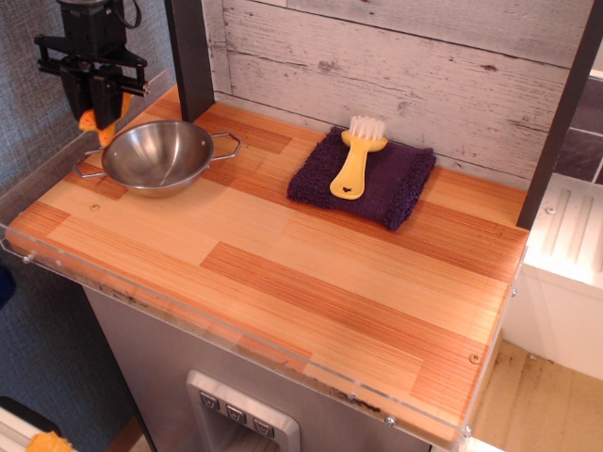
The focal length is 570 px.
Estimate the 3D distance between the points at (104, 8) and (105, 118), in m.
0.089
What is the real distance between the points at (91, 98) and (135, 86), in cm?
6.1
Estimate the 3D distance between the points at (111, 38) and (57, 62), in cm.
5.7
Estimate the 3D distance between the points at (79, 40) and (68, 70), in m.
0.031
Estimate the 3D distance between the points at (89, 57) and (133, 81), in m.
0.037
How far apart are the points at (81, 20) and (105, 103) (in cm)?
6.7
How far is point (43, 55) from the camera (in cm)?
48.5
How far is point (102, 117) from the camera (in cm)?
49.1
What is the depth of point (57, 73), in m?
0.490
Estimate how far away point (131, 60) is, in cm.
46.2
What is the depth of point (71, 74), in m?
0.473
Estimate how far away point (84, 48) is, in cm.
45.8
